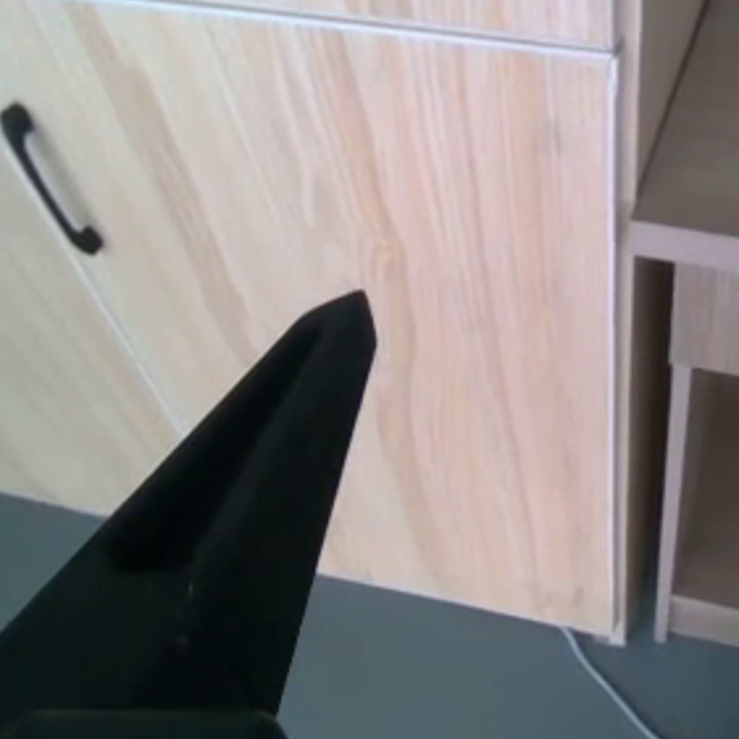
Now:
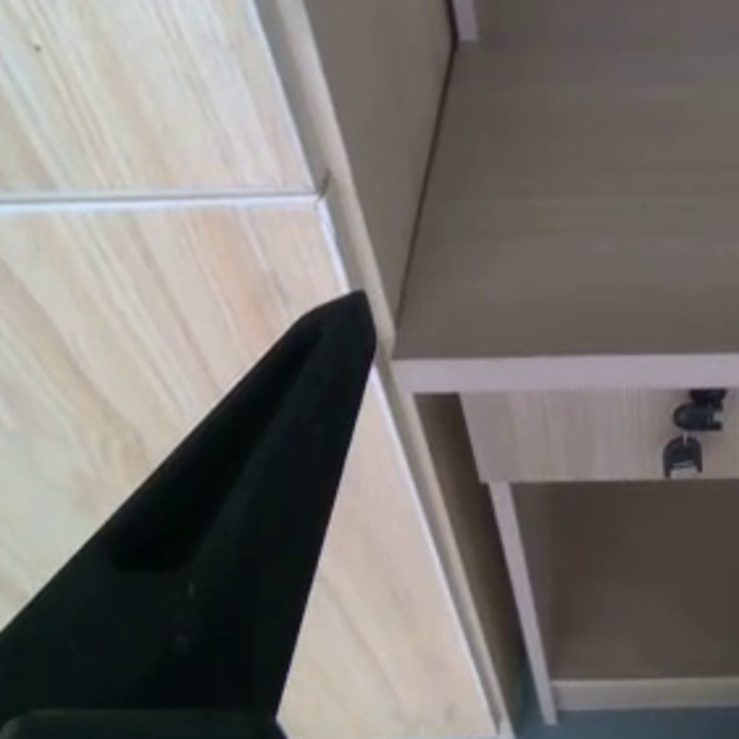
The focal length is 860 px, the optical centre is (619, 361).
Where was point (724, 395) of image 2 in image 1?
out of view
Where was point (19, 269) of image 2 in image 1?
[362, 85]
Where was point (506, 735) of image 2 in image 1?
[618, 638]
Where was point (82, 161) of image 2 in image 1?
out of view
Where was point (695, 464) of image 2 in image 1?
out of view
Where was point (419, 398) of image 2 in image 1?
[639, 262]
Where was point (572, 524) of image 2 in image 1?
[716, 462]
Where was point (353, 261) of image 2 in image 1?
[622, 125]
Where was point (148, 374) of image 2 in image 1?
[429, 198]
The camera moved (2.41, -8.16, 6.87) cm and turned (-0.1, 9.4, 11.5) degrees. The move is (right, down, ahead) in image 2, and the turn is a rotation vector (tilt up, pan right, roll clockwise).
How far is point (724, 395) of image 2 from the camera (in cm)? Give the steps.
Match in image 1: out of view, so can't triangulate
Depth ≈ 50.8 cm
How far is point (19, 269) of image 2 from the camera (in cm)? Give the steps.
Match in image 1: (362, 85)
Lens distortion: too large to triangulate
Depth ≈ 41.8 cm
